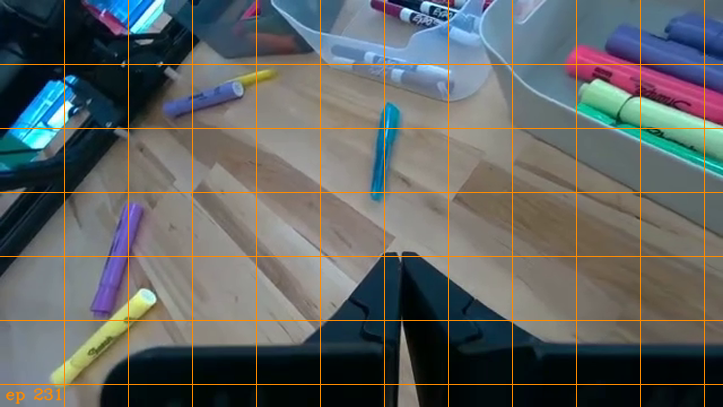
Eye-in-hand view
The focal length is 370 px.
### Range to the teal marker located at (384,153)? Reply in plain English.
The depth is 29.5 centimeters.

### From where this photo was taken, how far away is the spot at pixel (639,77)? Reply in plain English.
I'd estimate 21.9 centimeters.

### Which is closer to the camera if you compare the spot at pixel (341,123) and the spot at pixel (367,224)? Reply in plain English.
The spot at pixel (367,224) is in front.

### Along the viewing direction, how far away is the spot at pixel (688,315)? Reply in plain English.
Maybe 18.0 centimeters.

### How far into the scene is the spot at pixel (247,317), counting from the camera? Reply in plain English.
29.4 centimeters, roughly.

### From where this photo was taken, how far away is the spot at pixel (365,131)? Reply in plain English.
The camera is 32.2 centimeters from the spot at pixel (365,131).

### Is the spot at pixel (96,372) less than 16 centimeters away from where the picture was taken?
No.

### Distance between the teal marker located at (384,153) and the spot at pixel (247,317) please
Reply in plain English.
Just about 17.1 centimeters.

